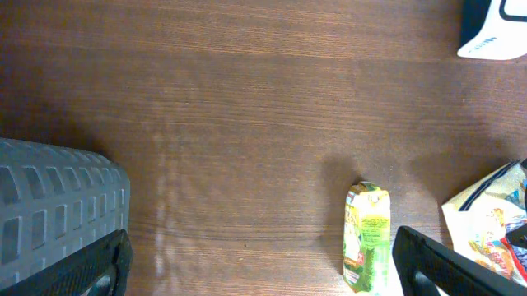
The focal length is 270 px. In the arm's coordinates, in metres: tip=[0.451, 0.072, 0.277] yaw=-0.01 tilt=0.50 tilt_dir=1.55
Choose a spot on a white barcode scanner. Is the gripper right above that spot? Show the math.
White barcode scanner: at (495, 17)
Spot straight below the gripper: (263, 181)
Gap right in the image ≈ 0.282 m
Gap up in the image ≈ 0.205 m
Image right, in the arm's axes = (cos(yaw), sin(yaw)) = (cos(-0.01), sin(-0.01)) = (1.000, -0.010)
Image up, in the arm's axes = (-sin(yaw), cos(yaw)) = (0.010, 1.000)
Move = gap right × image right + gap up × image up = 0.282 × (1.000, -0.010) + 0.205 × (0.010, 1.000) = (0.284, 0.202) m
New position = tip + move = (0.451, 0.072) + (0.284, 0.202) = (0.735, 0.274) m
Length of the move = √(0.284² + 0.202²) = 0.349 m
Lined up (within 0.02 m)? 0.349 ≥ 0.02, so no
